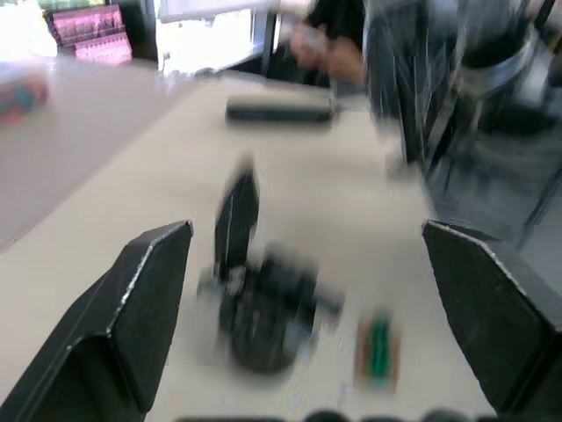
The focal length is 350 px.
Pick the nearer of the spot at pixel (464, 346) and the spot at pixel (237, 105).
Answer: the spot at pixel (464, 346)
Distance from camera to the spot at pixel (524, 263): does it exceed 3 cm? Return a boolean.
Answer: true
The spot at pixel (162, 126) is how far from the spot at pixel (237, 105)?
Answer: 12.7 cm
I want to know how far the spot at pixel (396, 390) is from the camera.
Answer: 22.4 cm
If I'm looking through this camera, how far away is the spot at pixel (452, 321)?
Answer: 8.5 cm
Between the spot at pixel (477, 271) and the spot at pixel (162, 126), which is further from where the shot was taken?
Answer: the spot at pixel (162, 126)
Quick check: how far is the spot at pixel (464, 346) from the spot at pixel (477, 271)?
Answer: 1.9 cm
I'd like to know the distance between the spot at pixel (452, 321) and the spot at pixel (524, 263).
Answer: 2.5 cm
